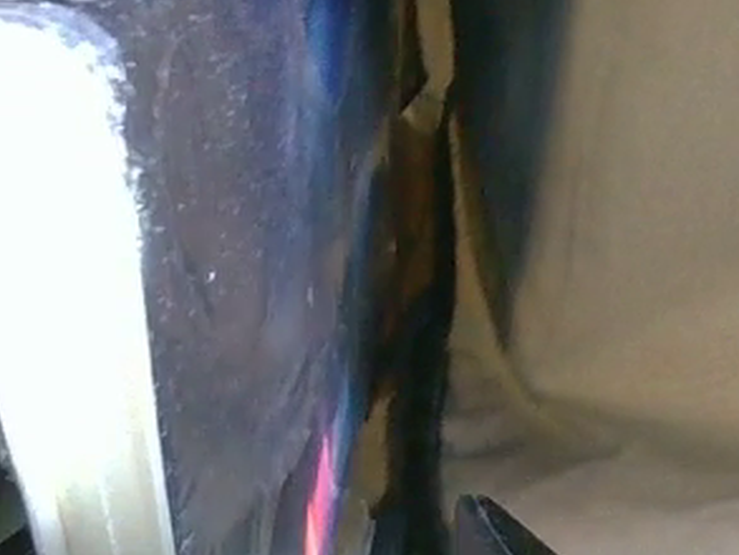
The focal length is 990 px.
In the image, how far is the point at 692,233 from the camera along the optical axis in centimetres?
21.3

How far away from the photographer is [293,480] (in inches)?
6.48

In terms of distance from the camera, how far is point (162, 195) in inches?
3.72

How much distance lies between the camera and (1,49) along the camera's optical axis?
0.079 metres

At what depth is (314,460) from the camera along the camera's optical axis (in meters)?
0.181

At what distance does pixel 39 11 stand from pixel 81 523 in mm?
52

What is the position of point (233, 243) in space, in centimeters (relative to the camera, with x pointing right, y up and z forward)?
(-1.7, 0.4, 12.0)

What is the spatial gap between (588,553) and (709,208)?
81 mm

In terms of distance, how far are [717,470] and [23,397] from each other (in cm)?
16.6

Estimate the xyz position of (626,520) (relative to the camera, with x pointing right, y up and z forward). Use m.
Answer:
(0.058, -0.055, 0.222)

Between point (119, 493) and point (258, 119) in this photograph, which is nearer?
point (119, 493)

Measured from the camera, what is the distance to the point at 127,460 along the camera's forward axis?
9.8 centimetres

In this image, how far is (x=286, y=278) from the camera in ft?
0.490

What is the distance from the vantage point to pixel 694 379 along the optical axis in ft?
0.714

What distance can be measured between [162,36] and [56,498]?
0.156 ft

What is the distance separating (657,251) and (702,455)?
0.046 meters

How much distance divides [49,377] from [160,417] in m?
0.012

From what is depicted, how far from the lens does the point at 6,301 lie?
9.0 cm

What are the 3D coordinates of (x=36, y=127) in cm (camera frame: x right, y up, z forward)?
(-2.7, 1.2, 8.2)
